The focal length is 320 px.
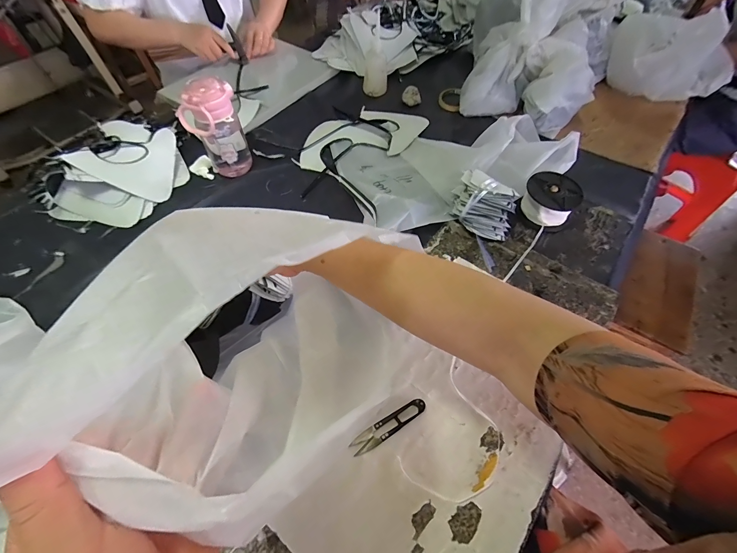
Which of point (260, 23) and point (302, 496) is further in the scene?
point (260, 23)

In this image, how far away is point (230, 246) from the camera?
0.679 feet

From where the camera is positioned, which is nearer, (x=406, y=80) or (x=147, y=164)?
(x=147, y=164)

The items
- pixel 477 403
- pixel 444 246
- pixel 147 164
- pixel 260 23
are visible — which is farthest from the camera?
pixel 260 23

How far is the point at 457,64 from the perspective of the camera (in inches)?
37.31

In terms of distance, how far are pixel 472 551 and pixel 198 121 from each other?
0.753 m

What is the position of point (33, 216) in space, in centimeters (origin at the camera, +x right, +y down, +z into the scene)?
(-64.4, -11.5, 61.3)

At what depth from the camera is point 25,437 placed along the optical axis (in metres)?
0.126

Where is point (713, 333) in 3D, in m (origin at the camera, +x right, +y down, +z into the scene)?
(1.339, 0.223, 1.235)

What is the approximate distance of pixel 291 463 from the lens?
16.6cm

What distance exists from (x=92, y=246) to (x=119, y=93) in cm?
195.7

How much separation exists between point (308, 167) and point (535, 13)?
1.953 feet

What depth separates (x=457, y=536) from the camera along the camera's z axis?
341 mm

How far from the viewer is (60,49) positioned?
1740 millimetres

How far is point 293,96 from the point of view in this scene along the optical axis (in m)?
0.885

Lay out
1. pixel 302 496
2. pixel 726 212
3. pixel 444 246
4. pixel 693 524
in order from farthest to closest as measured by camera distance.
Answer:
1. pixel 726 212
2. pixel 444 246
3. pixel 302 496
4. pixel 693 524

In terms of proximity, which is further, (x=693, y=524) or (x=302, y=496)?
(x=302, y=496)

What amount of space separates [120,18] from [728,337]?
2.228 metres

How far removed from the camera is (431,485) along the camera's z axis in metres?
0.363

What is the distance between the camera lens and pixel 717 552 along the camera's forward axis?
14.6cm

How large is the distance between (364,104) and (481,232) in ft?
1.708

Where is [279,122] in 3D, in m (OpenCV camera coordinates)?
(-0.216, -0.374, 0.774)

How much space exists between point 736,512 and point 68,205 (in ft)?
2.987
